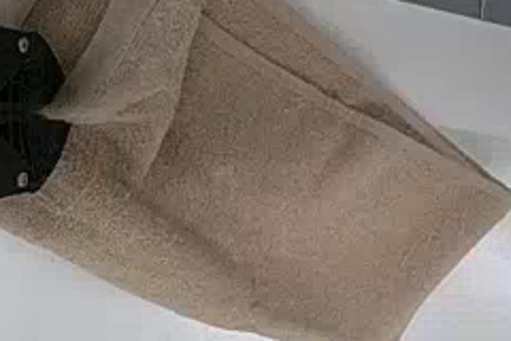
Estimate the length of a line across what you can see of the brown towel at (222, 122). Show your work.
True span ~ 19.1 cm
Edges: (96, 273), (306, 24)
Apparent span = sqrt((306 - 96)**2 + (273 - 24)**2) = 326 px
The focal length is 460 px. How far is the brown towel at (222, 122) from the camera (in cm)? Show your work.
Distance = focal length * true span / apparent span = 460 * 19.1 / 326 = 27.0 cm
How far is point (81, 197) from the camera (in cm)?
24.3
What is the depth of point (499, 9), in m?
1.370
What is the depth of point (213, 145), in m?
0.273
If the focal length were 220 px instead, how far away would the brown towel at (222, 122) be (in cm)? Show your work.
Distance = focal length * true span / apparent span = 220 * 19.1 / 326 = 12.9 cm
